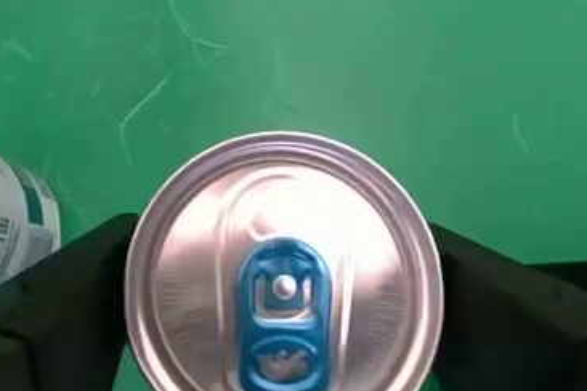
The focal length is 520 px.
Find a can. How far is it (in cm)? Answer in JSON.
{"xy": [284, 279], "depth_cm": 7.8}
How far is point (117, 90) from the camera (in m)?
0.23
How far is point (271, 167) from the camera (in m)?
0.08
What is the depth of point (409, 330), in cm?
7.8
